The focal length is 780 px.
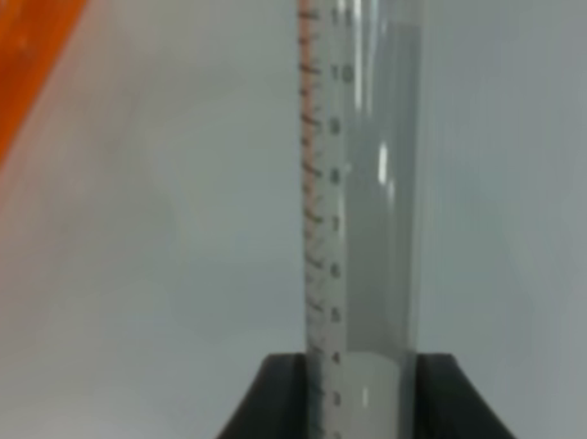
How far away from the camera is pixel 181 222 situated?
13.39 inches

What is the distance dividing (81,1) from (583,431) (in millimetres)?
317

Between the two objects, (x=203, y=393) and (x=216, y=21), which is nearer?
(x=203, y=393)

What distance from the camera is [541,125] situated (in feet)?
1.175

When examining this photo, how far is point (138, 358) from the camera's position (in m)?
0.324

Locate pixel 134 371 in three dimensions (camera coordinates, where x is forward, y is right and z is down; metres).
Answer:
(0.322, -0.064, 0.062)

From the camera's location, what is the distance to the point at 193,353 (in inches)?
12.79

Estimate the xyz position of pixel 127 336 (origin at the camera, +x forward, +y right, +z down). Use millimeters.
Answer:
(326, -68, 48)

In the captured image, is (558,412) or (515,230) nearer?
(558,412)

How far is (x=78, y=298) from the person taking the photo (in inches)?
12.99

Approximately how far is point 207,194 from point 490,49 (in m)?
0.150

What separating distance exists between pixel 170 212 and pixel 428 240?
113 millimetres

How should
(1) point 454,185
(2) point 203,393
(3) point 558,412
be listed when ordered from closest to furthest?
(3) point 558,412, (2) point 203,393, (1) point 454,185

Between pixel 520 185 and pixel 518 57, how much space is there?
0.210ft

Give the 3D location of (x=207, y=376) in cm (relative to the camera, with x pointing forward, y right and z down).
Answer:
(32.2, -3.5, 6.4)

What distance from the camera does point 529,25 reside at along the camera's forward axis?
0.372 m

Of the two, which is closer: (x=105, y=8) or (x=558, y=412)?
(x=558, y=412)

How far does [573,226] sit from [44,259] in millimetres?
229

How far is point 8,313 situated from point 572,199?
0.247 metres

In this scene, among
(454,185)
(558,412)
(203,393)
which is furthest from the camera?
(454,185)

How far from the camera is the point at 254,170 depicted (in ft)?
1.139

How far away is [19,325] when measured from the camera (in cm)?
32.6

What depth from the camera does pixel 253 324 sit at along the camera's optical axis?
0.329 m
